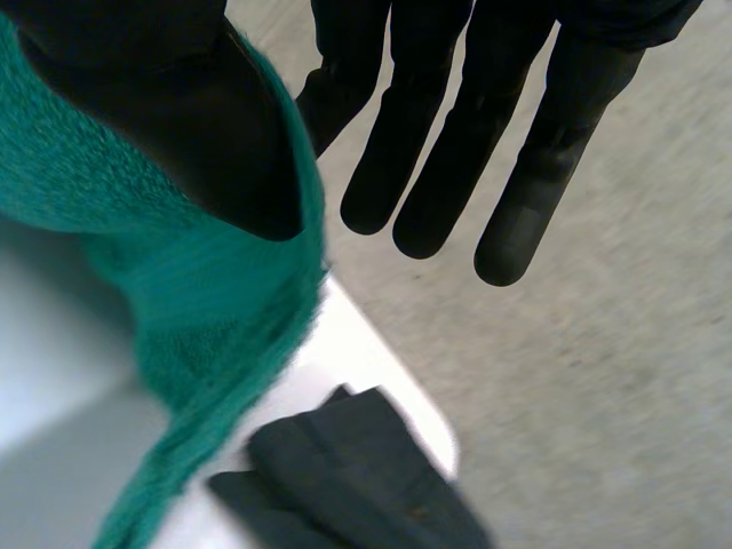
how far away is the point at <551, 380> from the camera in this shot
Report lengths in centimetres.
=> 64.6
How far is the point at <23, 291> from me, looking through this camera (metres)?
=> 0.294
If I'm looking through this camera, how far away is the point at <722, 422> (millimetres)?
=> 595
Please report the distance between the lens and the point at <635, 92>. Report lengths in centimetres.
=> 54.4
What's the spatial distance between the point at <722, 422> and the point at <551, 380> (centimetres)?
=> 21.8
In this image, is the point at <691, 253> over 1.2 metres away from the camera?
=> no
